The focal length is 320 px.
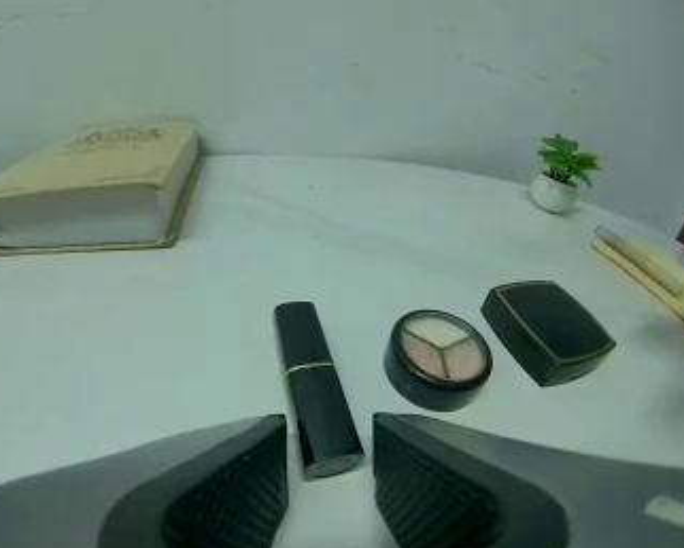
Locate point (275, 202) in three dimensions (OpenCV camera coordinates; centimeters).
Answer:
(-6.1, -6.5, 28.4)

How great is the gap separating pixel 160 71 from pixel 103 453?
38.7 cm

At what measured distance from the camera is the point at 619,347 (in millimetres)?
184

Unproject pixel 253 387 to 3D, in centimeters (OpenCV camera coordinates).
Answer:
(-3.8, 5.0, 13.2)

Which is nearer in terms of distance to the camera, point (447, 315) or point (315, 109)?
point (447, 315)

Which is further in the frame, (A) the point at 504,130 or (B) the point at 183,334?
(A) the point at 504,130

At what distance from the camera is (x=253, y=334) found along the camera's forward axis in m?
0.157

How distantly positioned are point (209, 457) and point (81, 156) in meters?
0.271

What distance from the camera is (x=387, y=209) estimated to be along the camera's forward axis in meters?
0.309

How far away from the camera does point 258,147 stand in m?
0.395

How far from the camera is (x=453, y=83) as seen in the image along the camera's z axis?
420mm

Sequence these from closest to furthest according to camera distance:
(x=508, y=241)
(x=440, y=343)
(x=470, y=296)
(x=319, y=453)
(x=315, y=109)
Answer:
(x=319, y=453)
(x=440, y=343)
(x=470, y=296)
(x=508, y=241)
(x=315, y=109)

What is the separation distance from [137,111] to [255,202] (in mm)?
215

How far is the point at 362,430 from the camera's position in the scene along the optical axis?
12.3cm

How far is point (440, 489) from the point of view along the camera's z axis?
2.59 inches

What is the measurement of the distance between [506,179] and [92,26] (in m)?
0.676

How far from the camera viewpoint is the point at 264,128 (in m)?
0.382

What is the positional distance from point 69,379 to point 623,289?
0.418m

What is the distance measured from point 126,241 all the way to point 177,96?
0.236 metres

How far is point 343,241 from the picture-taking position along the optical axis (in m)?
0.244

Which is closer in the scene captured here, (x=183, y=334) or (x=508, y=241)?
(x=183, y=334)

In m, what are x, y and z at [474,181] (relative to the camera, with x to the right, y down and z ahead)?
(0.195, -0.135, 0.441)

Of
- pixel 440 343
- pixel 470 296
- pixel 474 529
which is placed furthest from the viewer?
pixel 470 296
